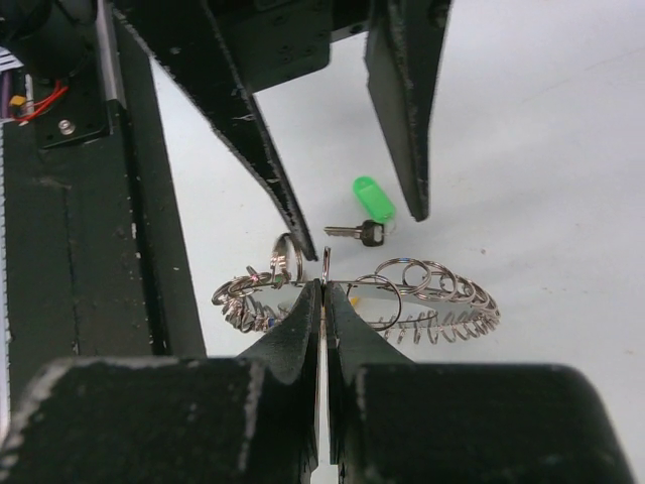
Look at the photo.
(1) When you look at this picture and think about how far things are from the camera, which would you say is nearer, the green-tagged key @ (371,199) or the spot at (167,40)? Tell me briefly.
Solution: the spot at (167,40)
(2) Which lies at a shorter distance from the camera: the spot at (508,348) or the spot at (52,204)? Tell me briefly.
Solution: The closer one is the spot at (508,348).
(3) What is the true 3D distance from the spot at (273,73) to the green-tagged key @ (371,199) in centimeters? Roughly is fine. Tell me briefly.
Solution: It's about 20cm.
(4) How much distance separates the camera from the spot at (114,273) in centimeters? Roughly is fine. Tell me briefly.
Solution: Depth: 34cm.
